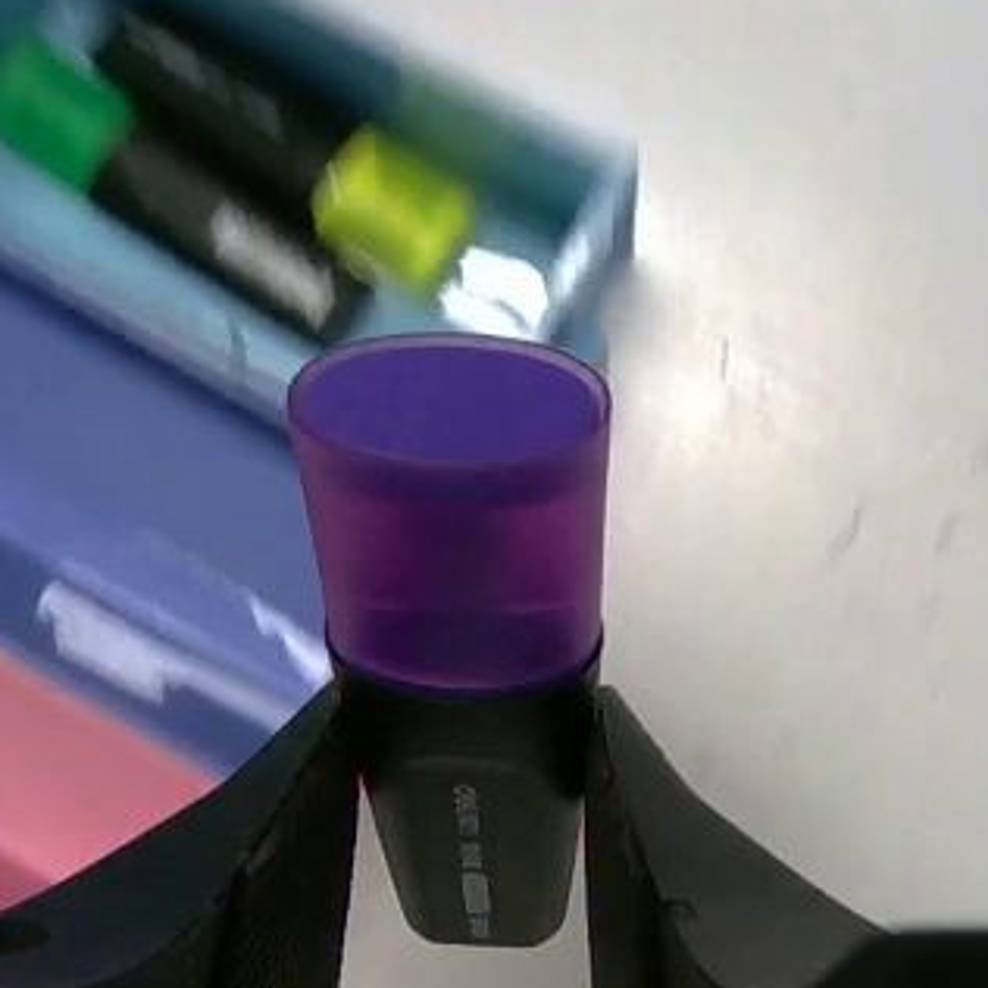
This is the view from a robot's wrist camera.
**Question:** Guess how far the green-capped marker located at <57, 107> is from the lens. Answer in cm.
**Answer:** around 30.0cm

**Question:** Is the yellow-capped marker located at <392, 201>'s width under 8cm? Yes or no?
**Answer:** yes

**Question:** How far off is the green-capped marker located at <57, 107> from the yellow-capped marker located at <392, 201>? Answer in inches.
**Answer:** around 3.5in

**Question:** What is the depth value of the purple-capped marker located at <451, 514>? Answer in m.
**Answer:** around 0.105m

